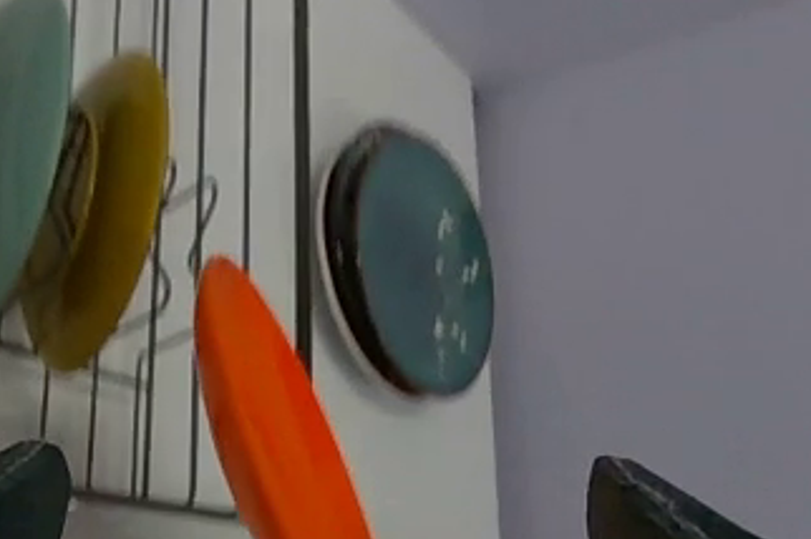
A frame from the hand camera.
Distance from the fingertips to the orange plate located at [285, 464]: 16 centimetres.
